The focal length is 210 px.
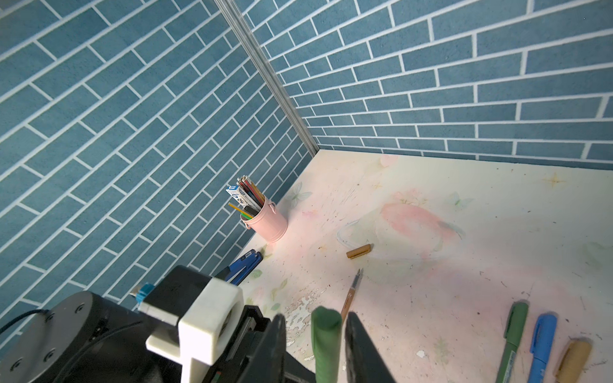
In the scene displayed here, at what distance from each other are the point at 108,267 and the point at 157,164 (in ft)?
0.885

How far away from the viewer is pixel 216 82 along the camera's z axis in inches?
24.81

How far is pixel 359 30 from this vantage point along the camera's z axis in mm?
449

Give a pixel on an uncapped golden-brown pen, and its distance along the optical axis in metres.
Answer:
(351, 293), 0.447 metres

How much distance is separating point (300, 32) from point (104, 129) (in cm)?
51.4

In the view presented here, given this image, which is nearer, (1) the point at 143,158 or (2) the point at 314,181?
(1) the point at 143,158

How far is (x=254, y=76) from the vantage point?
69.8 cm

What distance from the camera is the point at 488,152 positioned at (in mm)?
473

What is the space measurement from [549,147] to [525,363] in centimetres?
35.0

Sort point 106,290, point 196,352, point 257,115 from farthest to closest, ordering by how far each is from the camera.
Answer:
point 257,115, point 106,290, point 196,352

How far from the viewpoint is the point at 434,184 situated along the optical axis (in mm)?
512

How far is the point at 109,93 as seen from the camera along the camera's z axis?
491 millimetres

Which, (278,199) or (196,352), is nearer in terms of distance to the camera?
(196,352)

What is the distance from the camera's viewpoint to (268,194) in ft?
2.679

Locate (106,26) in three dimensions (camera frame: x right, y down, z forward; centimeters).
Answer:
(-44.3, -34.9, 47.0)

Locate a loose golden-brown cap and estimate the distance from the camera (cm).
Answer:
(359, 251), 49.4 cm

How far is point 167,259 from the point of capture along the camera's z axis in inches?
24.88

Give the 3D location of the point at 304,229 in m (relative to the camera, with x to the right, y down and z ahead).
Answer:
(-0.015, 0.087, 0.638)

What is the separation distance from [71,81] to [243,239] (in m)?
0.559
